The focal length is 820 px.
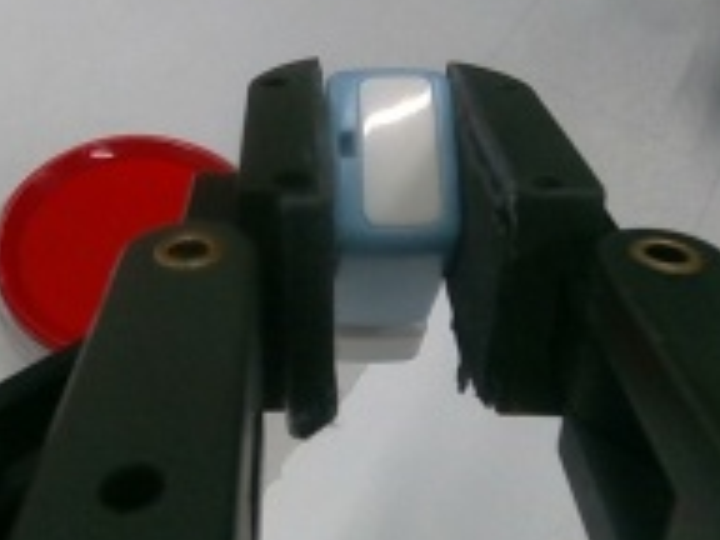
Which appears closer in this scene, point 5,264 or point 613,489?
point 613,489

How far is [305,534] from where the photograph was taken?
20.1 centimetres

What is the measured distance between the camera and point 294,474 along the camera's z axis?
20.8 cm

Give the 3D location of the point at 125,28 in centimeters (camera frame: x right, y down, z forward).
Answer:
(-8.5, -8.7, 28.5)

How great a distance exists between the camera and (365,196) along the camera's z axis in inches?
3.93

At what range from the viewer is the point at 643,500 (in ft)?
0.256

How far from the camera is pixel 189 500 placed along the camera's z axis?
53mm

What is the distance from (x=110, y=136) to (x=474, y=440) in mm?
135

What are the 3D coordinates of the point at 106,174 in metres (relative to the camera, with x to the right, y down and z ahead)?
(-0.074, -0.028, 0.233)

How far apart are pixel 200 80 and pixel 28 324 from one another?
4.44 inches

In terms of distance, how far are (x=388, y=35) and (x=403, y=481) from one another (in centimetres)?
17.0

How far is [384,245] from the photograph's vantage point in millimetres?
100

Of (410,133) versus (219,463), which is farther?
(410,133)

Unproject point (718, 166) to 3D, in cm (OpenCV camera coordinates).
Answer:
(12.8, -3.7, 29.4)

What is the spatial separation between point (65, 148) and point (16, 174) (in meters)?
0.017

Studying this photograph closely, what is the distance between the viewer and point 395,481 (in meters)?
0.212

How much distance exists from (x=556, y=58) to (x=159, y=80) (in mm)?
151

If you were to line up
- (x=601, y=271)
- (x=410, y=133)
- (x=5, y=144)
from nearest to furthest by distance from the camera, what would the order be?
(x=601, y=271) → (x=410, y=133) → (x=5, y=144)

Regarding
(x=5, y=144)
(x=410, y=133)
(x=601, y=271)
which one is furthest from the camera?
(x=5, y=144)

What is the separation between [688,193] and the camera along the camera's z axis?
284mm

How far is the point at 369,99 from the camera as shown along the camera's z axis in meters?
0.104

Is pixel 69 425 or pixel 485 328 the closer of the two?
pixel 69 425

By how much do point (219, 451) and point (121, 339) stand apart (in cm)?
1.6
